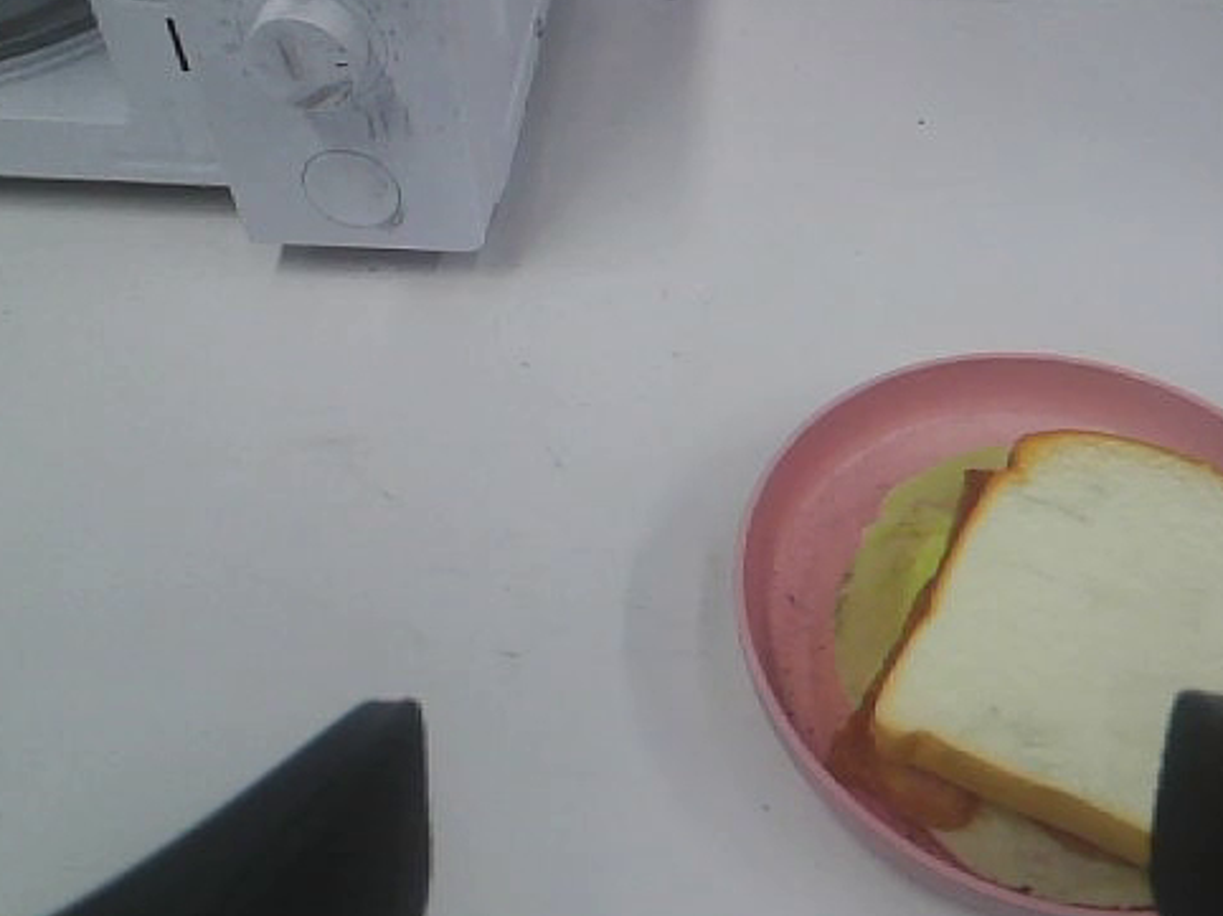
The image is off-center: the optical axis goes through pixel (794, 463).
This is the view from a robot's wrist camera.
Relative to the camera, where is the round button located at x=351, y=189? Axes are x right, y down, z forward; units are centimetres.
[-16.8, -10.3, 48.6]

